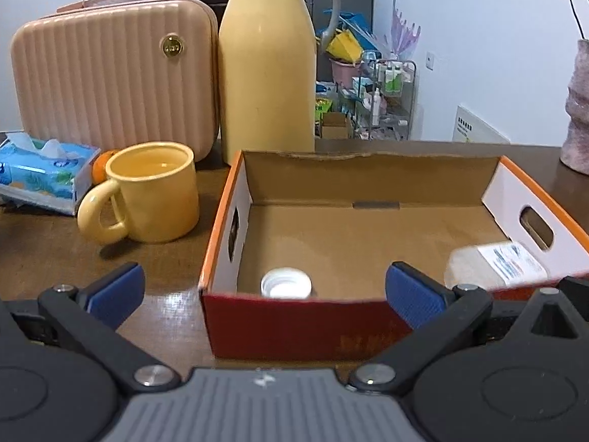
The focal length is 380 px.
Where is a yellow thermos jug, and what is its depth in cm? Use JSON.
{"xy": [266, 29], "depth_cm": 46.0}
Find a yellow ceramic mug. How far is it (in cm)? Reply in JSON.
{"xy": [151, 187], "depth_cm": 35.2}
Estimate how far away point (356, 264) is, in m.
0.348
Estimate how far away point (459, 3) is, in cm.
139.7
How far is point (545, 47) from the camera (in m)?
0.876
